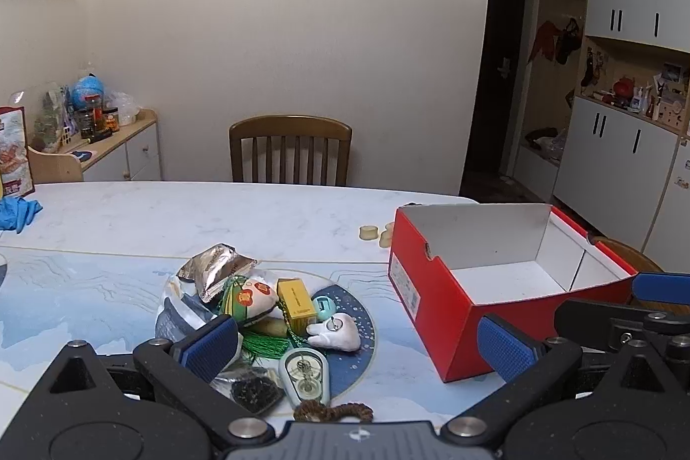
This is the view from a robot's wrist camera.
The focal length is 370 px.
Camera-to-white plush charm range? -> 401 mm
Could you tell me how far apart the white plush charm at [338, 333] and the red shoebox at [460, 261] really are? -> 276 mm
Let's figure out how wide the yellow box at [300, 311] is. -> 34 mm
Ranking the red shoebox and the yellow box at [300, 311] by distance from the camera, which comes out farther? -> the red shoebox
